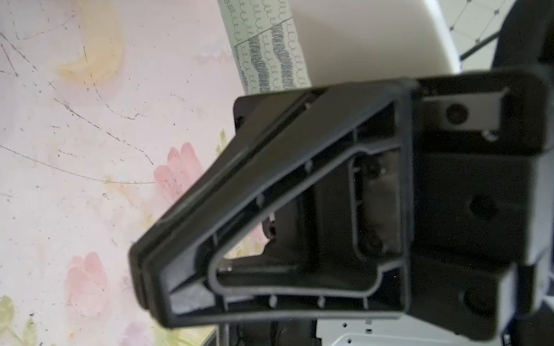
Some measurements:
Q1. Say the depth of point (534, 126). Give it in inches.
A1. About 4.2 in

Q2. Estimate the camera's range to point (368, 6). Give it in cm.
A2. About 11.9 cm

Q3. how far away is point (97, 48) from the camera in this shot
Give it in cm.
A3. About 42.4 cm

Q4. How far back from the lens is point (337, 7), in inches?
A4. About 4.8 in

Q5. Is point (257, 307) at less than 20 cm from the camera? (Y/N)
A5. Y

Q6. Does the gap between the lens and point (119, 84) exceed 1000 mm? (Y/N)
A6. N

